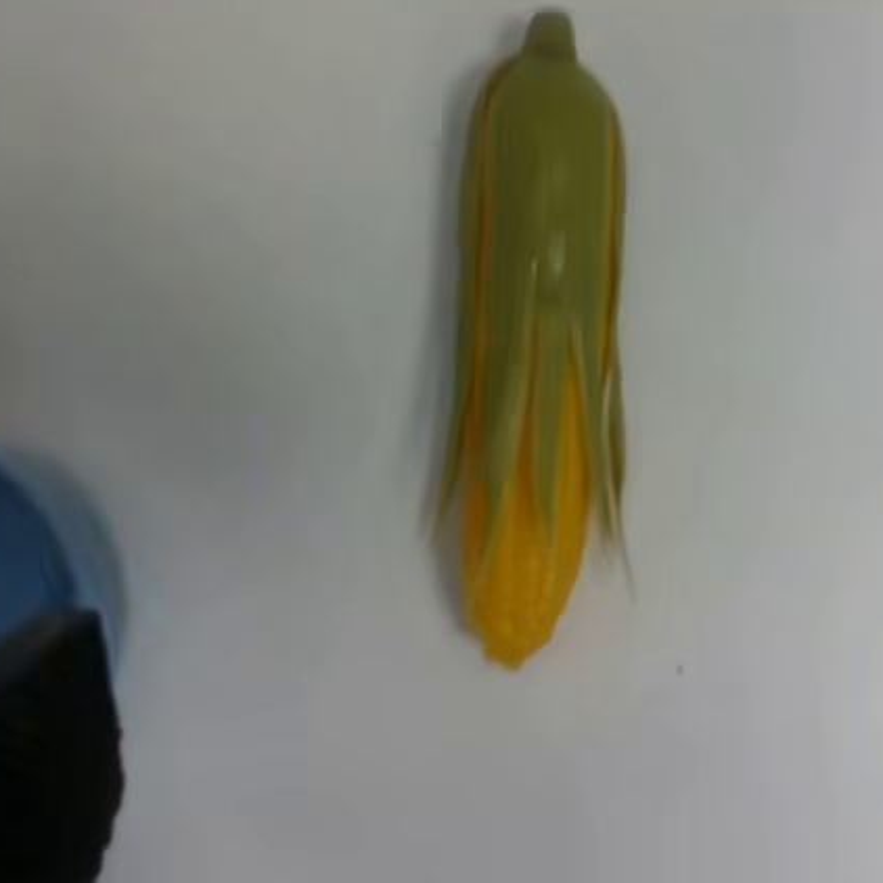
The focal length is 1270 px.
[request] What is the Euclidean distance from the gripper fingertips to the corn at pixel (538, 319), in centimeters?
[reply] 25.4 centimeters
